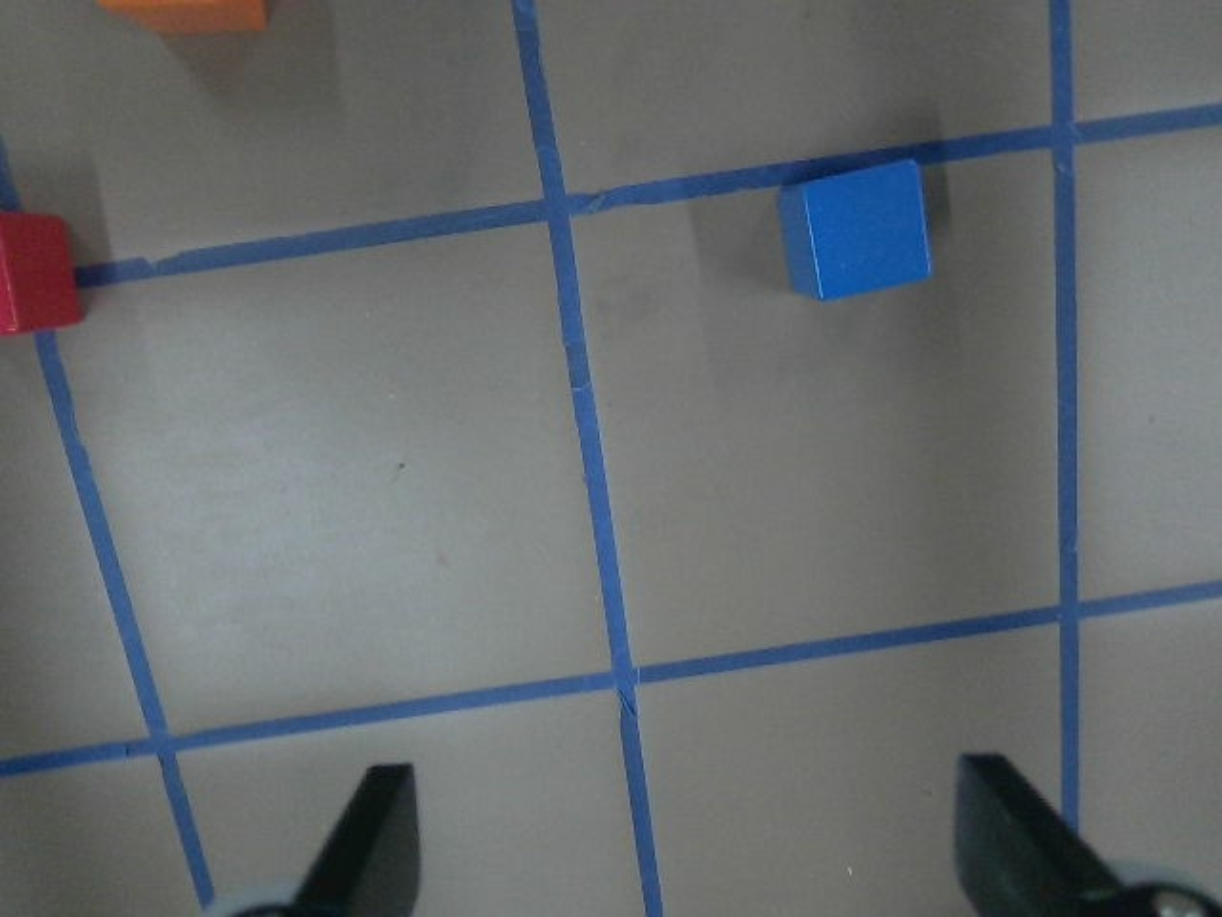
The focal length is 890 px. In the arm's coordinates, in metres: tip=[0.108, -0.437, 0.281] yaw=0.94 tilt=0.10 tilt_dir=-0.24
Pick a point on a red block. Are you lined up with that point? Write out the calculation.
Red block: at (41, 297)
Where the gripper would land: (617, 458)
Gap right in the picture ≈ -0.249 m
Gap up in the picture ≈ 0.086 m
Picture right, in the arm's axes = (cos(yaw), sin(yaw)) = (cos(0.94), sin(0.94)) = (0.590, 0.808)
Picture up, in the arm's axes = (-sin(yaw), cos(yaw)) = (-0.808, 0.590)
Move = gap right · picture right + gap up · picture up = -0.249 · (0.590, 0.808) + 0.086 · (-0.808, 0.590) = (-0.216, -0.150) m
Target = tip + move = (0.108, -0.437) + (-0.216, -0.150) = (-0.108, -0.587) m
Length of the move = √((-0.216)² + (-0.150)²) = 0.263 m
Lined up (within 0.02 m)? 0.263 ≥ 0.02, so no
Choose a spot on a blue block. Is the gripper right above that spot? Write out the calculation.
Blue block: at (854, 224)
Where the gripper would land: (617, 458)
Gap right in the picture ≈ 0.099 m
Gap up in the picture ≈ 0.108 m
Picture right, in the arm's axes = (cos(yaw), sin(yaw)) = (cos(0.94), sin(0.94)) = (0.590, 0.808)
Picture up, in the arm's axes = (-sin(yaw), cos(yaw)) = (-0.808, 0.590)
Move = gap right · picture right + gap up · picture up = 0.099 · (0.590, 0.808) + 0.108 · (-0.808, 0.590) = (-0.029, 0.144) m
Target = tip + move = (0.108, -0.437) + (-0.029, 0.144) = (0.079, -0.293) m
Length of the move = √((-0.029)² + 0.144²) = 0.147 m
Lined up (within 0.02 m)? 0.147 ≥ 0.02, so no
